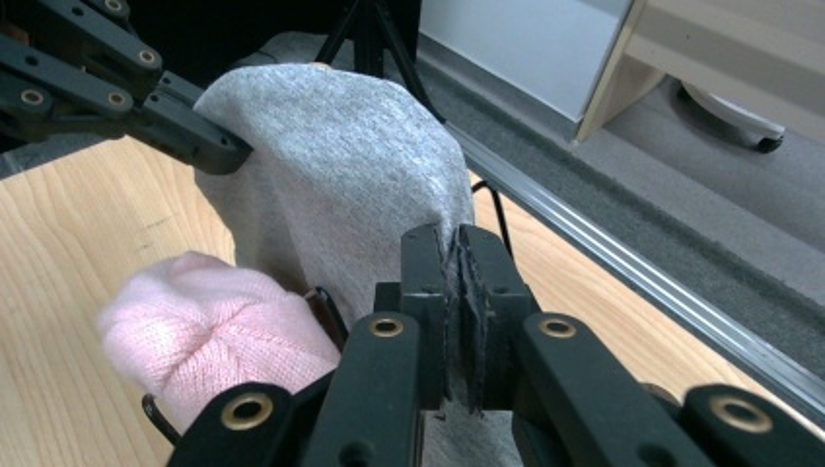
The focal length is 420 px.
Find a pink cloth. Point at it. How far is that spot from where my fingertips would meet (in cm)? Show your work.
Where the fingertips would meet: at (445, 257), depth ≈ 11.2 cm
Pink cloth: at (205, 325), depth ≈ 12.4 cm
Ahead = object depth - fingertip depth = 12.4 - 11.2 = 1.2 cm
Right of the fingertips ≈ -7.0 cm
Down from the fingertips ≈ 2.1 cm
Total distance = sqrt(ahead^2 + right^2 + down^2) = sqrt(1.2^2 + (-7.0)^2 + 2.1^2) = 7.4 cm
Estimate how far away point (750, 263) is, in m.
1.127
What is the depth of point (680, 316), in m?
1.022
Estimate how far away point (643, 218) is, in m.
1.210
